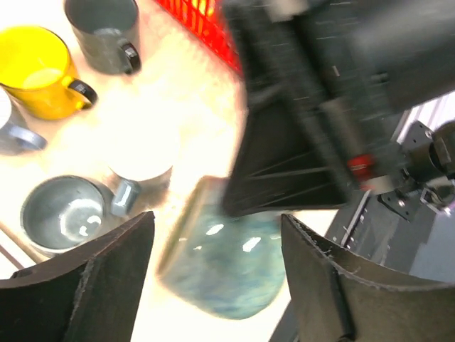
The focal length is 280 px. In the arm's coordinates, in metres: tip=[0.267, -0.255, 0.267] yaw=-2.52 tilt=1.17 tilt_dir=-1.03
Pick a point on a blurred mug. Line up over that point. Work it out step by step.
Blurred mug: at (220, 267)
Going straight down, the gripper lands at: (209, 226)
Gap right in the image ≈ 0.008 m
Gap up in the image ≈ -0.024 m
Image right, in the arm's axes = (cos(yaw), sin(yaw)) = (cos(-2.52), sin(-2.52)) = (-0.813, -0.582)
Image up, in the arm's axes = (-sin(yaw), cos(yaw)) = (0.582, -0.813)
Move = gap right × image right + gap up × image up = 0.008 × (-0.813, -0.582) + (-0.024) × (0.582, -0.813) = (-0.020, 0.015) m
Target = tip + move = (0.267, -0.255) + (-0.020, 0.015) = (0.247, -0.240) m
Distance to move = √((-0.020)² + 0.015²) = 0.025 m
Already lined up (within 0.02 m)? 0.025 ≥ 0.02, so no
